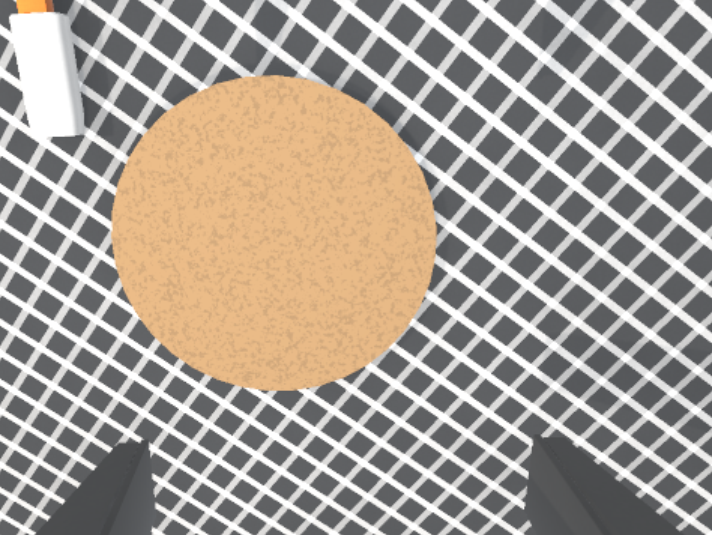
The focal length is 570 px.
Relative to the gripper's current aim, how far over and up or down is the coaster at (274, 233)? Use a full sentence.
Centering the claw on the coaster at (274, 233) means moving it 15 millimeters to the left and 24 millimeters up.
Which vertical adjustment, up or down in the camera picture, aims the jaws straight at the plug at (45, 57)? Use a full sentence.
The gripper, to aim squarely at the plug at (45, 57), must move in the image up.
gripper to pixel (224, 504) move?? left right up down fwd back
Use a full sentence.
From the current fingertip position, pixel (224, 504) is reached by moving 35 millimeters to the left, 82 millimeters down and 91 millimeters forward.
For alignment with the plug at (45, 57), would you move the gripper left or right? Use a full sentence.
Horizontally, the plug at (45, 57) is offset from the gripper to the left.
What's the left-right separation from the fingertips to pixel (601, 411)? Use a full sentence.
The left-right offset of pixel (601, 411) with respect to the end effector is 95 millimeters to the right.
How far away from the viewer does the coaster at (274, 233) sit? Use a full sentence.
The camera sees the coaster at (274, 233) at a depth of 176 millimeters.
